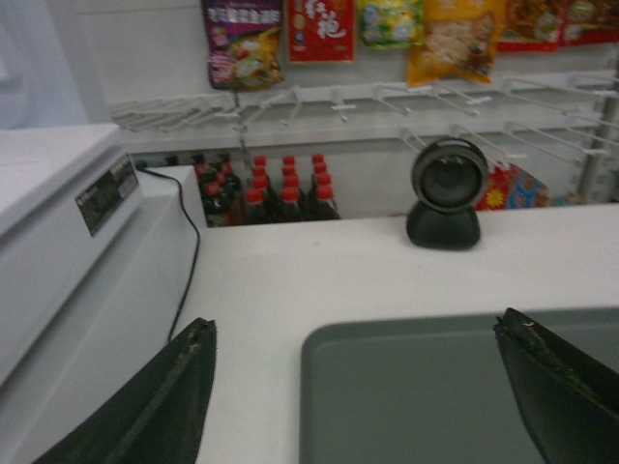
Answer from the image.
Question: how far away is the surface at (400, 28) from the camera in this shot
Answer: 82.5 cm

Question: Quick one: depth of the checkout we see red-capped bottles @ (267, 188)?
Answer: 82.8 cm

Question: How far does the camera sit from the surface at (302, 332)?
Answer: 39.8 cm

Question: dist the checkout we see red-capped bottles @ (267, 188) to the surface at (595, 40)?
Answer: 80.3 cm

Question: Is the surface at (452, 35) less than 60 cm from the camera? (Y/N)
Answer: N

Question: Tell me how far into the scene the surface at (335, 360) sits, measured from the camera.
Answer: 35.8 cm

